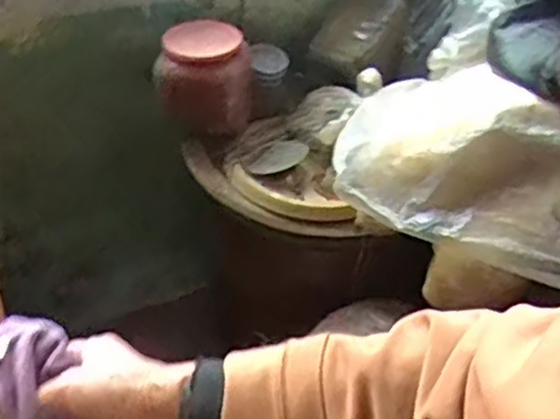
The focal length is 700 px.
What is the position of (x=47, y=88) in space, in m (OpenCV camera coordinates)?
(-0.418, -0.217, 1.277)

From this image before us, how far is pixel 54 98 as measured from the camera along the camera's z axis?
1.294 metres

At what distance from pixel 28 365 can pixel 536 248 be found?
577 millimetres

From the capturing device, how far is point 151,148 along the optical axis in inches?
53.80

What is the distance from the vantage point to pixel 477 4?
1.083 m

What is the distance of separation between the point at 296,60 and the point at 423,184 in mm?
492

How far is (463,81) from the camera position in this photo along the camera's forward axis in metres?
1.008

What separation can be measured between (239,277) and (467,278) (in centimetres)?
71.0

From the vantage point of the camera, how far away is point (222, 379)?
0.428 m

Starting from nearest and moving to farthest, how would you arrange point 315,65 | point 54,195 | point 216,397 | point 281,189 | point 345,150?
point 216,397
point 345,150
point 281,189
point 315,65
point 54,195

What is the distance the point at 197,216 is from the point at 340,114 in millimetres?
459

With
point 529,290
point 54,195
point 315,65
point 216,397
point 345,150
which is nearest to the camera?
point 216,397

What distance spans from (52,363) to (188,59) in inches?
26.09

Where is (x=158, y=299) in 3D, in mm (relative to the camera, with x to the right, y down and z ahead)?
(-277, 205, 1616)

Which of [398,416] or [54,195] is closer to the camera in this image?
[398,416]

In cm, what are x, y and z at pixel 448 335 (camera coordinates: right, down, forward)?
(9.4, 7.0, 38.9)

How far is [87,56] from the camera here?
1.235m

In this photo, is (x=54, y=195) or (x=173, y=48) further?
(x=54, y=195)

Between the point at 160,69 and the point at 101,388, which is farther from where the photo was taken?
the point at 160,69

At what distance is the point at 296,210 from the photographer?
41.57 inches

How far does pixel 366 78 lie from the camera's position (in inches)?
43.91

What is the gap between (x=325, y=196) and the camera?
109.6cm

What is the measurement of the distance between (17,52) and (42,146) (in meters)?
0.237
